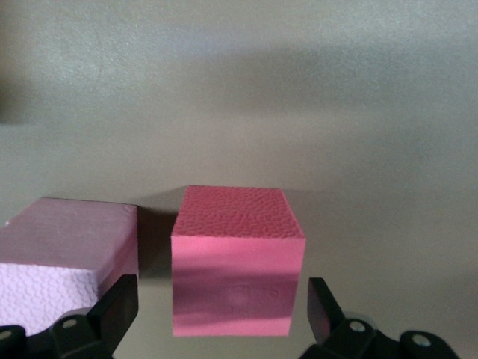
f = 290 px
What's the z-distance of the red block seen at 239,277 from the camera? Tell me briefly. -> The distance between the lens and the red block seen at 239,277 is 0.13 meters.
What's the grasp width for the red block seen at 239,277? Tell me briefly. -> The true width of the red block seen at 239,277 is 0.06 meters.
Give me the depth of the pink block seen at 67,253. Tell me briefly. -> Along the camera's viewing axis, the pink block seen at 67,253 is 0.13 meters out.
